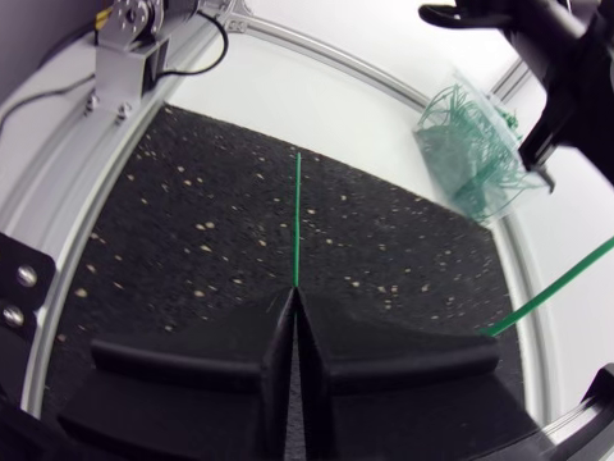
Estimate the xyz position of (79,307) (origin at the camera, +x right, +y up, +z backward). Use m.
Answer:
(-0.159, -0.057, -0.154)

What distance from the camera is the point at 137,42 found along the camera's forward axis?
0.627ft

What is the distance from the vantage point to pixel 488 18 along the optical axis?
0.408 feet

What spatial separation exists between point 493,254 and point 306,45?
568 mm

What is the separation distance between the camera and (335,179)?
343 millimetres

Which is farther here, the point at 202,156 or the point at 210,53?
the point at 210,53

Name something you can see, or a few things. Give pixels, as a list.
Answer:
- transparent bin (472, 146)

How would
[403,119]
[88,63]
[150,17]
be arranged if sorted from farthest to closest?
[403,119]
[88,63]
[150,17]

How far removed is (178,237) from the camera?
0.722 ft

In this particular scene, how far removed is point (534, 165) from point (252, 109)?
1.099 ft

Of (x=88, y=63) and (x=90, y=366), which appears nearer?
(x=90, y=366)

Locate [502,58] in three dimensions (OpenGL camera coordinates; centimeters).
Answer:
(51.8, 44.1, -53.4)

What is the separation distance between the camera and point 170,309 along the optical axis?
0.621 ft

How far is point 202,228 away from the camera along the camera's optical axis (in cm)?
23.4

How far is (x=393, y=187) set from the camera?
15.40 inches

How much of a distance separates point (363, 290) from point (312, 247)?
6.5 centimetres

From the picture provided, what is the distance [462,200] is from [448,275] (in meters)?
0.158

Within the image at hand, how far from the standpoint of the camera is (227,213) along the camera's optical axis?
253 millimetres
